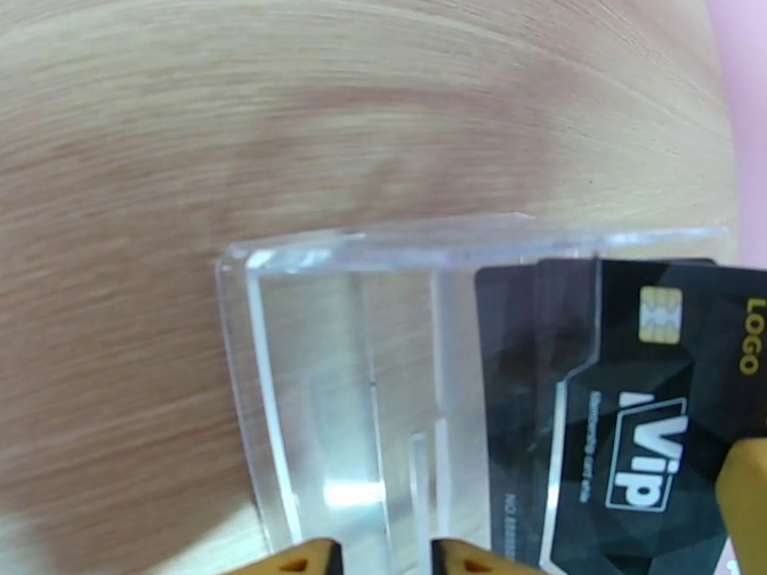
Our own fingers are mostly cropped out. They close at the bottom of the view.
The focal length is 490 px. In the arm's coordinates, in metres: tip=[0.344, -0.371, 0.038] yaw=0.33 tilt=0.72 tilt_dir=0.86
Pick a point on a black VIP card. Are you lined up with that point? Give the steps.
Black VIP card: at (645, 422)
Spot straight below the gripper: (315, 504)
Error right in the picture ~ 0.044 m
Error up in the picture ~ 0.027 m
Picture right, in the arm's axes = (cos(yaw), sin(yaw)) = (cos(0.33), sin(0.33)) = (0.946, 0.324)
Picture up, in the arm's axes = (-sin(yaw), cos(yaw)) = (-0.324, 0.946)
Move = error right * picture right + error up * picture up = 0.044 * (0.946, 0.324) + 0.027 * (-0.324, 0.946) = (0.033, 0.040) m
New position = tip + move = (0.344, -0.371) + (0.033, 0.040) = (0.377, -0.331) m
Distance to move = sqrt(0.033**2 + 0.040**2) = 0.052 m
Lined up (within 0.02 m)? 0.052 >= 0.02, so no
